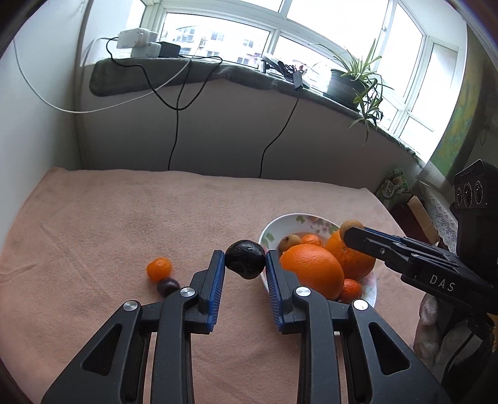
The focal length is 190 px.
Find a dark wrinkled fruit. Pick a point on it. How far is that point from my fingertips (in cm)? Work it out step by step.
Where the fingertips would meet: pixel (244, 256), depth ≈ 13.1 cm
Dark wrinkled fruit: pixel (245, 259), depth ≈ 11.7 cm
Ahead = object depth - fingertip depth = 11.7 - 13.1 = -1.4 cm
Right of the fingertips ≈ 0.0 cm
Down from the fingertips ≈ -0.2 cm
Straight-line distance = √(ahead² + right² + down²) = √((-1.4)² + 0.0² + (-0.2)²) = 1.4 cm
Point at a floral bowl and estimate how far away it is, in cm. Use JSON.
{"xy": [281, 221], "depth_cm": 25.6}
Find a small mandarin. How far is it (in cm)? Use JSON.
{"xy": [159, 268], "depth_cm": 17.1}
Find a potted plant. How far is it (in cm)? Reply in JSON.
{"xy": [351, 84], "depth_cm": 43.8}
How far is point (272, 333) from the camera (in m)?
0.16
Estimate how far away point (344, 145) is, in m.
0.55
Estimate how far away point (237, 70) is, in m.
0.34
